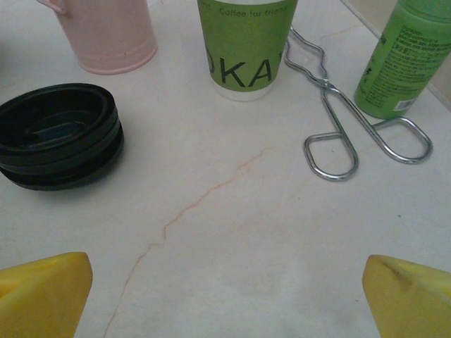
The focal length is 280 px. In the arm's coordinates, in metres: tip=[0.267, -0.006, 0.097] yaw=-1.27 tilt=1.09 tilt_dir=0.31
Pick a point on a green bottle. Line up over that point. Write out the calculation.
Green bottle: pixel (414, 46)
Going straight down, the gripper lands at: (228, 309)
Offset right in the image ≈ 0.131 m
Offset up in the image ≈ 0.159 m
Image right, in the arm's axes = (cos(yaw), sin(yaw)) = (cos(-1.27), sin(-1.27)) = (0.296, -0.955)
Image up, in the arm's axes = (-sin(yaw), cos(yaw)) = (0.955, 0.296)
Move = offset right · image right + offset up · image up = 0.131 · (0.296, -0.955) + 0.159 · (0.955, 0.296) = (0.191, -0.078) m
Goal = tip + move = (0.267, -0.006) + (0.191, -0.078) = (0.458, -0.084) m
Length of the move = √(0.191² + (-0.078)²) = 0.206 m
Lined up before the move (within 0.02 m)? 0.206 ≥ 0.02, so no
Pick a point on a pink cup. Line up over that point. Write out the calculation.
Pink cup: pixel (108, 32)
Going straight down, the gripper lands at: (228, 309)
Offset right in the image ≈ -0.114 m
Offset up in the image ≈ 0.228 m
Image right, in the arm's axes = (cos(yaw), sin(yaw)) = (cos(-1.27), sin(-1.27)) = (0.296, -0.955)
Image up, in the arm's axes = (-sin(yaw), cos(yaw)) = (0.955, 0.296)
Move = offset right · image right + offset up · image up = -0.114 · (0.296, -0.955) + 0.228 · (0.955, 0.296) = (0.184, 0.176) m
Goal = tip + move = (0.267, -0.006) + (0.184, 0.176) = (0.451, 0.170) m
Length of the move = √(0.184² + 0.176²) = 0.255 m
Lined up before the move (within 0.02 m)? 0.255 ≥ 0.02, so no
